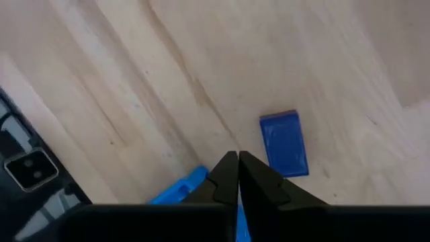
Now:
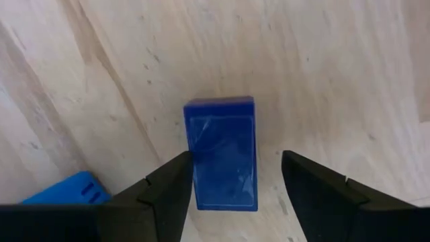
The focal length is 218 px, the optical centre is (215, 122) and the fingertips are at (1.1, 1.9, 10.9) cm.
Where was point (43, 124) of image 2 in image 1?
[174, 141]
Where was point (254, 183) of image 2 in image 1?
[305, 158]
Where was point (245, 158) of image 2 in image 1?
[297, 145]
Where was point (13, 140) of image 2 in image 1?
[158, 152]
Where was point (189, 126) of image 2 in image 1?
[264, 132]
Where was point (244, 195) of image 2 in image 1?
[300, 166]
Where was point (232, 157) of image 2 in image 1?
[289, 146]
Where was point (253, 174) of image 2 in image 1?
[303, 153]
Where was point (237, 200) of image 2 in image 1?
[296, 169]
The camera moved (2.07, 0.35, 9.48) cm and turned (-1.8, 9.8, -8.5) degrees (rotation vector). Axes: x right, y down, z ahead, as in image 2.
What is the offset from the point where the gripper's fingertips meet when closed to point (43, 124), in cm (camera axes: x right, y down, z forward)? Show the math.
Match in image 1: (174, 141)
Lens distortion: small
Corrected for the turn = (174, 141) rotated by (1.8, -9.8, 8.5) degrees = (132, 125)
Shift in x = 132 - 43 = 89 px
Pixels from centre = 132 - 215 = -83 px
Depth = (focal length * move right - pixels from centre * move ahead) / shift = (218 * 2.07 - (-83) * 9.48) / 89 = (451.26 - (-786.84)) / 89 = 1238.1 / 89 = 13.9 cm
Right of the camera: about -11.2 cm
Down from the camera: about 0.1 cm
Offset = (right, down, depth) - fingertips = (-11.2, 0.1, 13.9) - (1.1, 1.9, 10.9) = (-12.3, -1.8, 3.0) cm
Between the fingers? no
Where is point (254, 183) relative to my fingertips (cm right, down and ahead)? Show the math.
Match in image 1: (305, 158)
Lens distortion: small
Corrected for the turn = (305, 158) rotated by (1.8, -9.8, 8.5) degrees = (258, 159)
Shift in y = 159 - 183 = -24 px
Pixels from centre = 159 - 122 = 37 px
Depth = (focal length * move down - pixels from centre * move ahead) / shift = (218 * 0.35 - 37 * 9.48) / (-24) = (76.3 - 350.76) / (-24) = -274.46 / (-24) = 11.4 cm
Right of the camera = (x - centre x) * depth / focal length = (254 - 215) * 11.4 / 218 = 2.0 cm
Down from the camera = (y - centre y) * depth / focal length = (183 - 122) * 11.4 / 218 = 3.2 cm
Offset = (right, down, depth) - fingertips = (2.0, 3.2, 11.4) - (1.1, 1.9, 10.9) = (0.9, 1.3, 0.5) cm
Between the fingers? maybe
